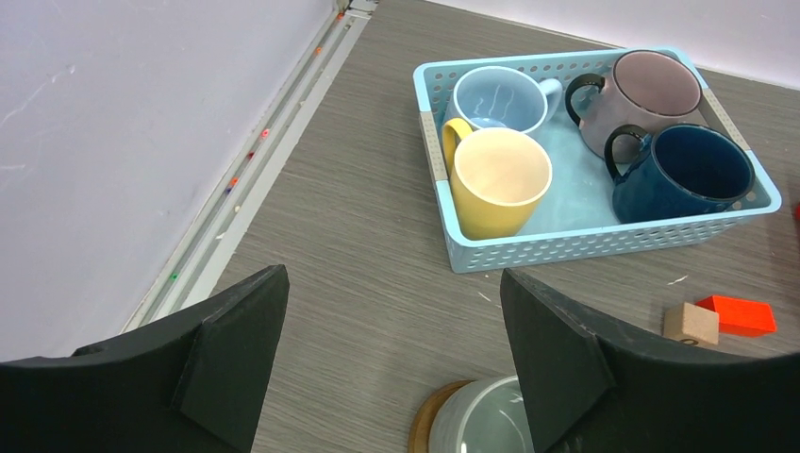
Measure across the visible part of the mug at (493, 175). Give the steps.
Physical size ≈ 8.4 cm
Edges: (450, 180), (551, 169)
Apparent size = √((551 - 450)² + (180 - 169)²) = 102 px
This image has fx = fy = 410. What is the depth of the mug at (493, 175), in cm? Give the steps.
Distance = focal length × physical size / apparent size = 410 × 8.4 / 102 = 33.8 cm
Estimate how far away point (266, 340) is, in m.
0.128
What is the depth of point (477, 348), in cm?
36.4
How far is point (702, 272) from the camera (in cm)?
40.4
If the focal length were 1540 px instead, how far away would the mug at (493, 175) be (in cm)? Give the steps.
Distance = focal length × physical size / apparent size = 1540 × 8.4 / 102 = 126.8 cm
